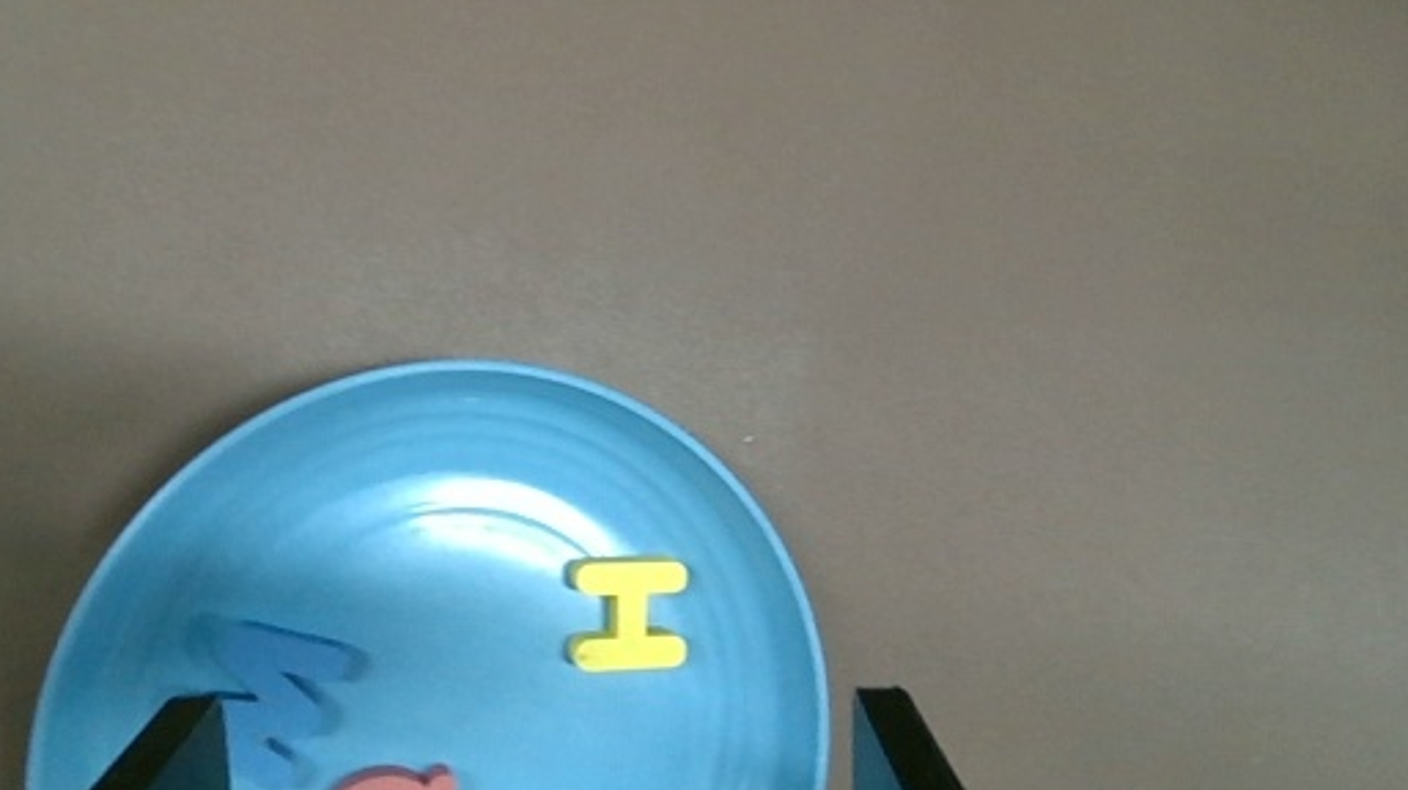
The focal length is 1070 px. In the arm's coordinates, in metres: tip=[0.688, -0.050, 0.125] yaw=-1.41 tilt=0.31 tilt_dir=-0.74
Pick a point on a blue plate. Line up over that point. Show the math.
Blue plate: pixel (360, 569)
Going straight down, the gripper lands at: (453, 578)
Offset right in the picture ≈ -0.025 m
Offset up in the picture ≈ 0.004 m
Picture right, in the arm's axes = (cos(yaw), sin(yaw)) = (cos(-1.41), sin(-1.41)) = (0.160, -0.987)
Picture up, in the arm's axes = (-sin(yaw), cos(yaw)) = (0.987, 0.160)
Move = offset right × picture right + offset up × picture up = -0.025 × (0.160, -0.987) + 0.004 × (0.987, 0.160) = (0.000, 0.025) m
Goal = tip + move = (0.688, -0.050) + (0.000, 0.025) = (0.688, -0.025) m
Length of the move = √(0.000² + 0.025²) = 0.025 m
Already lined up (within 0.02 m)? 0.025 ≥ 0.02, so no
